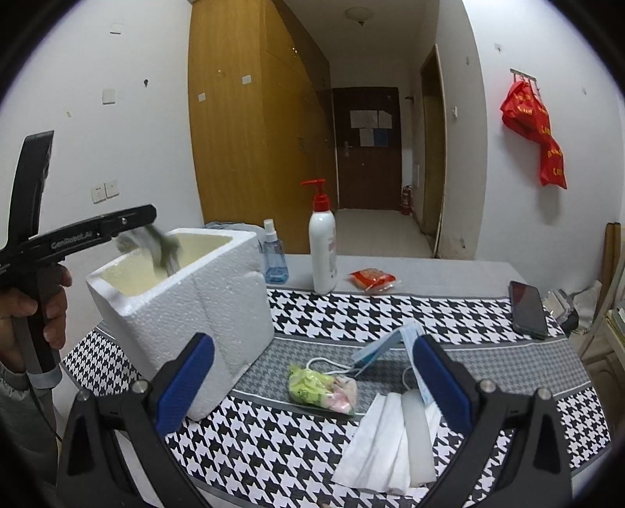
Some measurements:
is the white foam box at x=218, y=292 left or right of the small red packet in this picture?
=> left
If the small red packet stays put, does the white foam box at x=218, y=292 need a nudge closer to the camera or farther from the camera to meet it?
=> farther
